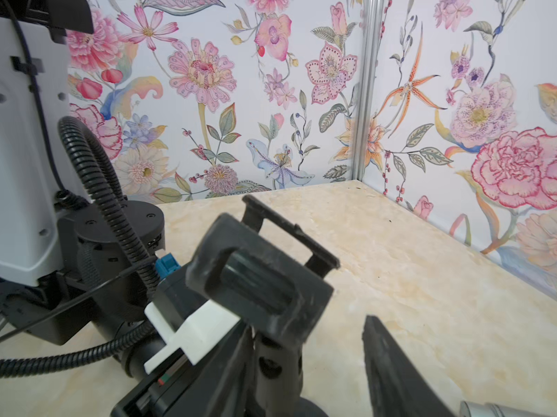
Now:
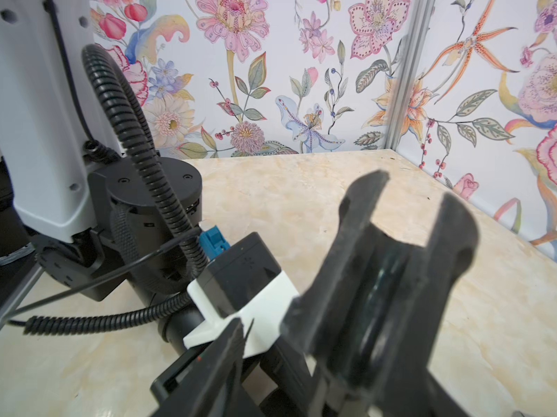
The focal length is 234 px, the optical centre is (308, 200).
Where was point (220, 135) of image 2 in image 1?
[194, 179]
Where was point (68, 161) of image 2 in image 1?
[39, 210]
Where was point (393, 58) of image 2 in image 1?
[349, 102]
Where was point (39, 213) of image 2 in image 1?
[7, 260]
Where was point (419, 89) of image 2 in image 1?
[374, 126]
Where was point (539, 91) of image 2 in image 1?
[463, 123]
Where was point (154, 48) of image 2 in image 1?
[129, 105]
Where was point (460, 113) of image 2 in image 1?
[409, 145]
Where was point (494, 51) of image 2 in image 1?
[426, 93]
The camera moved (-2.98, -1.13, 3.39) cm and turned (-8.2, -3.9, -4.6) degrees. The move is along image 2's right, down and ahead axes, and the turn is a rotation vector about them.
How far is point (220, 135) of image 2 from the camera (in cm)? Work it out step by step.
In image 1: (194, 179)
Lens distortion: small
Corrected for the turn = (194, 179) rotated by (8.2, 3.9, 4.6) degrees = (214, 137)
Disparity in x = 214 - 220 = -6 px, too small to triangulate
Depth by eye ~ 60.9 cm
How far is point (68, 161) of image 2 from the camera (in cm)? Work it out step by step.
In image 1: (39, 210)
Lens distortion: small
Corrected for the turn = (39, 210) rotated by (8.2, 3.9, 4.6) degrees = (72, 157)
Disparity in x = 72 - 68 = 4 px, too small to triangulate
Depth by eye ~ 14.7 cm
